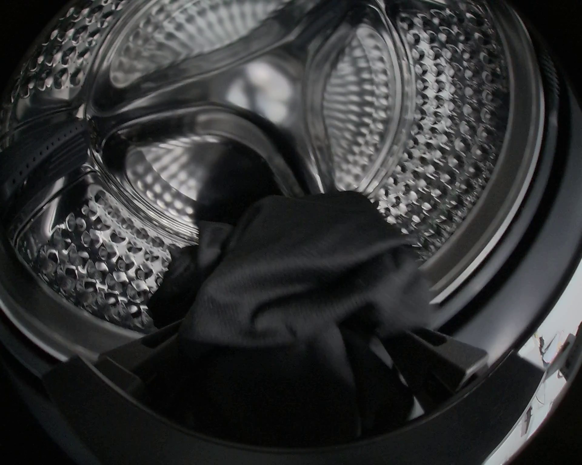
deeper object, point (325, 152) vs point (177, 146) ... point (325, 152)
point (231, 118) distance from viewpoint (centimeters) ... 15
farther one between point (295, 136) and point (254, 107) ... point (295, 136)
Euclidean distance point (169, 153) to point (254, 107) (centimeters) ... 12
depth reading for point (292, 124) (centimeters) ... 17
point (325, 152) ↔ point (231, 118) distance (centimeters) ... 13
